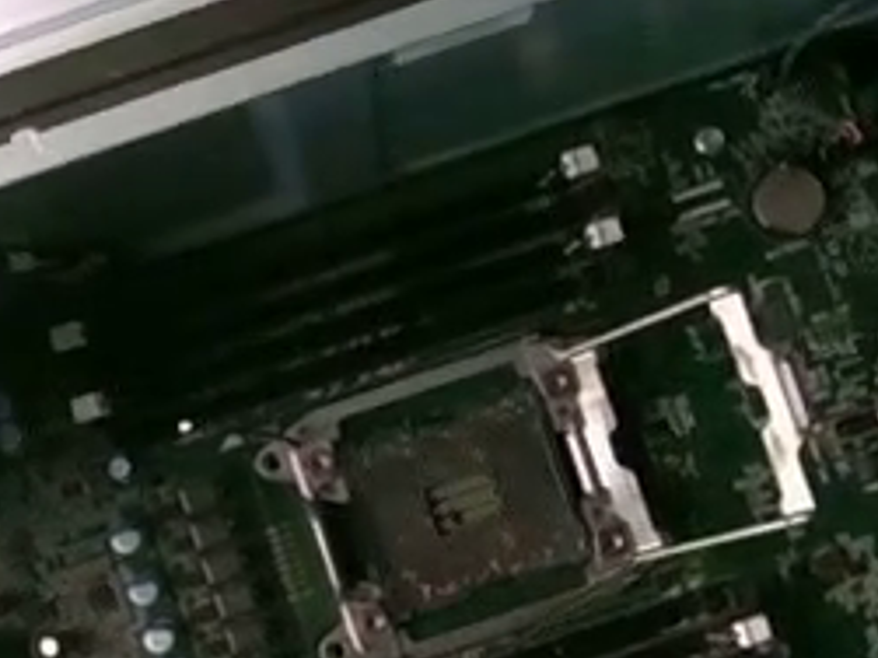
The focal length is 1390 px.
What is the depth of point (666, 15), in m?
0.320
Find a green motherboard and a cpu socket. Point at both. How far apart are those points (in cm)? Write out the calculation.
Green motherboard: at (257, 516), depth ~ 39.0 cm
Cpu socket: at (466, 484), depth ~ 38.9 cm
Offset in the image plane ~ 5.9 cm
Depth offset = 39.0 - 38.9 = 0.1 cm
Distance = sqrt(offset in the image plane**2 + depth offset**2) = sqrt(5.9**2 + 0.1**2) = 5.9 cm
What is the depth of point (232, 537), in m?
0.386
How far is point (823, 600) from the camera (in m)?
0.389
